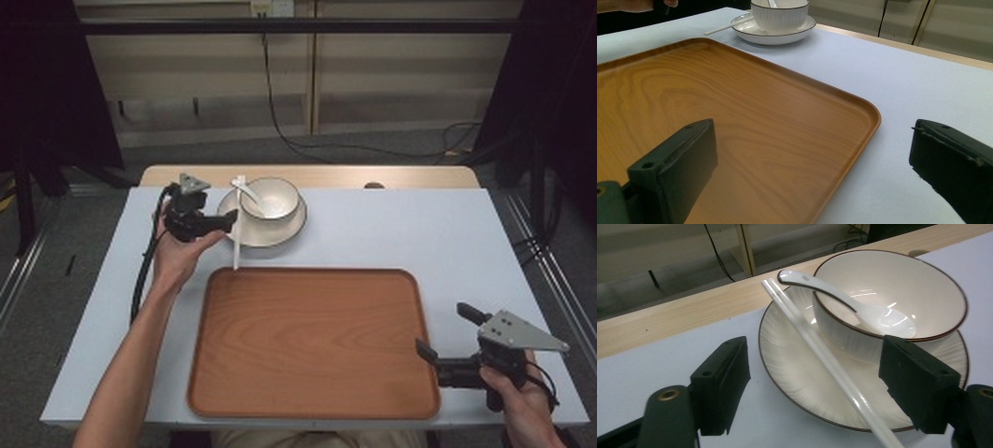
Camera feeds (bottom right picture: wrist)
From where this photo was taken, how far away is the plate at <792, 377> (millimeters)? 181 mm
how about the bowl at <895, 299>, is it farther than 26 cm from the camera Nope
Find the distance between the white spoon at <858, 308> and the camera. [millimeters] 174 mm
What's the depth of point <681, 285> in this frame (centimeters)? 147.5 cm
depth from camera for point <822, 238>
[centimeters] 183.5 cm
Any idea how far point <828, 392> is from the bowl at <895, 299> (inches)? 4.5 in
